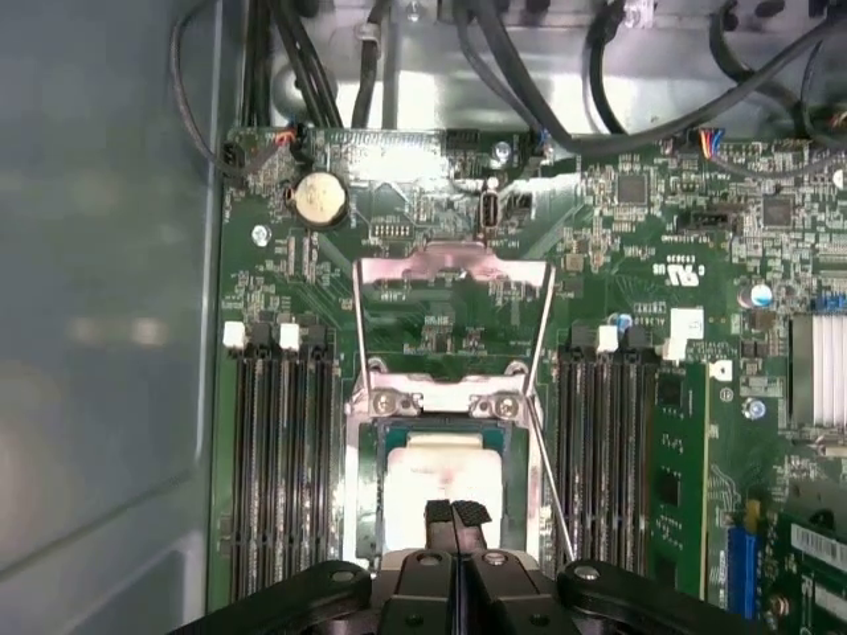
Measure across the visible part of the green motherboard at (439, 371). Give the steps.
True size: about 22.8 cm
Endpoints: (217, 367), (822, 380)
Apparent size = sqrt((822 - 217)^2 + (380 - 367)^2) = 605 px
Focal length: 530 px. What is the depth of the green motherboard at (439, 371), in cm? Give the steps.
Depth = focal length * true size / apparent size = 530 * 22.8 / 605 = 20.0 cm
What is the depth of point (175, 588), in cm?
18.7
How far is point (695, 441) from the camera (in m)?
0.173
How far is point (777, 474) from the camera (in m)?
0.202
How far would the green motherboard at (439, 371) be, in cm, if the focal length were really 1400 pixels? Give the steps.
Depth = focal length * true size / apparent size = 1400 * 22.8 / 605 = 52.8 cm
